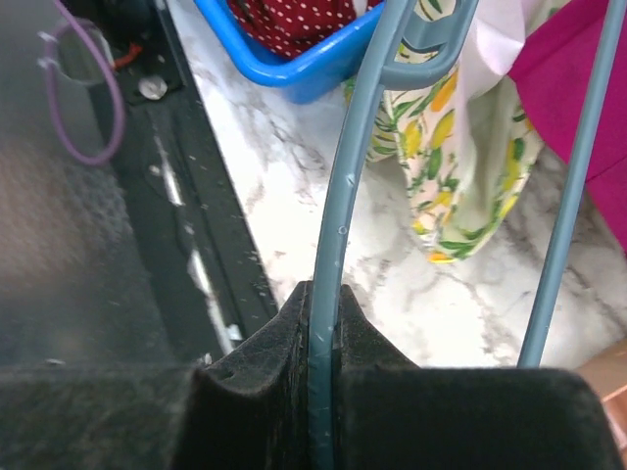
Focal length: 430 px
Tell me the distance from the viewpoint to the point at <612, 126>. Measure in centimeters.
21.1cm
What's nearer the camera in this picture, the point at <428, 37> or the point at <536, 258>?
The point at <428, 37>
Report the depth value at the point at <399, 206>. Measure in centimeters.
46.1cm
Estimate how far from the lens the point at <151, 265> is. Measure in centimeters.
48.6cm
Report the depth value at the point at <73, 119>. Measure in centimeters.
52.5cm
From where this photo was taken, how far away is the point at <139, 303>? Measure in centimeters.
48.2cm
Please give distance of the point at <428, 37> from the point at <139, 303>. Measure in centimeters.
44.6cm
